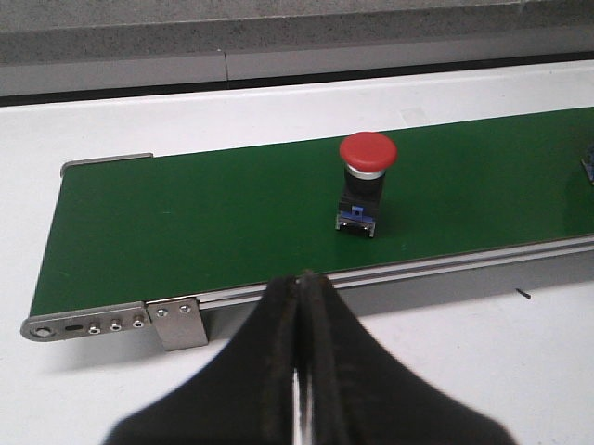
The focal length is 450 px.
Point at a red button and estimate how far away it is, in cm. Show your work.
Pixel: (368, 150)
Edges: (340, 152), (396, 152)
Size in the image = 396 - 340 = 56 px
Physical size ≈ 3.7 cm
Distance from the camera = focal length × physical size / size in the image = 450 × 3.7 / 56 = 29.7 cm
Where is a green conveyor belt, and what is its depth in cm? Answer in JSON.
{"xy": [160, 227], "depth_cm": 35.7}
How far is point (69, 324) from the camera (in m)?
0.306
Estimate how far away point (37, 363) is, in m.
0.355
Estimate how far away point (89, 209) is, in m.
0.371
